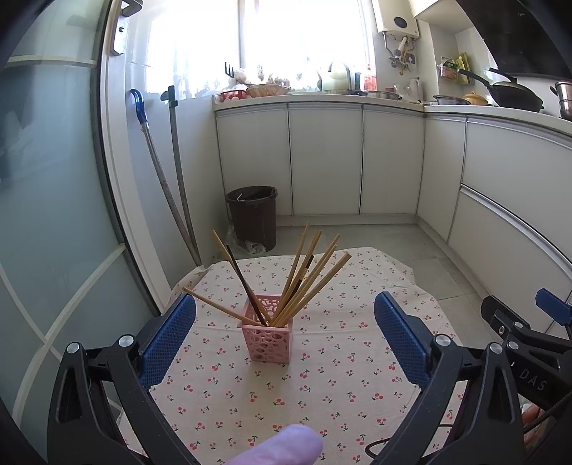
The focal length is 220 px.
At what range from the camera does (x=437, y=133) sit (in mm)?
891

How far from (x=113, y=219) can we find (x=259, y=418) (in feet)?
1.385

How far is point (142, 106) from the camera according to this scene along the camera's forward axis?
0.434m

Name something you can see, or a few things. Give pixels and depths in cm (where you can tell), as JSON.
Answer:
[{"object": "pink perforated holder", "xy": [267, 336], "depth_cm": 29.6}, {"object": "dark bin", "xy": [254, 214], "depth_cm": 101.5}, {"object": "white cabinets", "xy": [321, 161], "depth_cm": 115.8}, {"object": "glass door", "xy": [53, 214]}, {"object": "cherry-print cloth", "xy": [321, 375], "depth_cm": 30.2}]

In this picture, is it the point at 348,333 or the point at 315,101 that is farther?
the point at 315,101

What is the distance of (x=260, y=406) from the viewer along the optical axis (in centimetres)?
25.5

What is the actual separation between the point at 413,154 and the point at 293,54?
1247 mm

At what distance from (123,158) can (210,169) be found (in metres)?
0.755

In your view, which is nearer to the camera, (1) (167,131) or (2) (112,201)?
(2) (112,201)

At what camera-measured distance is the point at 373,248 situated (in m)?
0.613

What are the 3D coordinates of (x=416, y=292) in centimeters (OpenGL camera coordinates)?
(30.7, -13.8, -44.2)

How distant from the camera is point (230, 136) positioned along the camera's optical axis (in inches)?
43.74

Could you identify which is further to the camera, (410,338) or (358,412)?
(358,412)

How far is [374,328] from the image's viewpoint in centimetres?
37.4

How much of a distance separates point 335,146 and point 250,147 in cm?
46.1

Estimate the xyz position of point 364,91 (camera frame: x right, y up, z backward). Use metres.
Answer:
(0.501, 0.911, -1.140)

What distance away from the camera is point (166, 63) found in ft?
1.729

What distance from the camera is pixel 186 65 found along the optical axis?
0.668 metres
